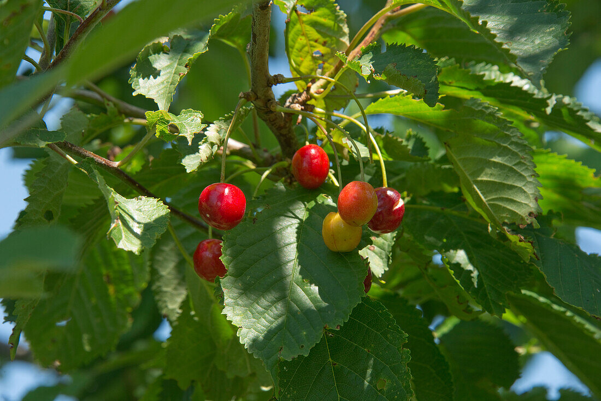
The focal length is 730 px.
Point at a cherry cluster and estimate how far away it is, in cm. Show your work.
Location: (348, 204)
Opposite edges: (295, 153), (384, 233)
Size in the image = √((384 − 295)² + (233 − 153)²) = 120 px
Real size ≈ 4.9 cm
Depth = focal length × real size / size in the image = 730 × 4.9 / 120 = 29.8 cm
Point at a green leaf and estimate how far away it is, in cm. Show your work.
Location: (286, 275)
Opposite edges: (284, 358), (289, 190)
Size in the image = √((289 − 284)² + (358 − 190)²) = 168 px
Real size ≈ 6.8 cm
Depth = focal length × real size / size in the image = 730 × 6.8 / 168 = 29.5 cm
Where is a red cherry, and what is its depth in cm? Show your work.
Location: (222, 205)
Opposite edges: (198, 197), (243, 213)
Size in the image = √((243 − 198)² + (213 − 197)²) = 48 px
Real size ≈ 2.0 cm
Depth = focal length × real size / size in the image = 730 × 2.0 / 48 = 30.4 cm
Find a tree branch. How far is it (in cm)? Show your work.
Location: (128, 180)
Opposite edges: (58, 142), (208, 229)
Size in the image = √((208 − 58)² + (229 − 142)²) = 173 px
Real size ≈ 7.7 cm
Depth = focal length × real size / size in the image = 730 × 7.7 / 173 = 32.5 cm
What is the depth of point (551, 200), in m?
0.401
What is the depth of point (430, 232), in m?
0.365
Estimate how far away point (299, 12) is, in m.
0.356
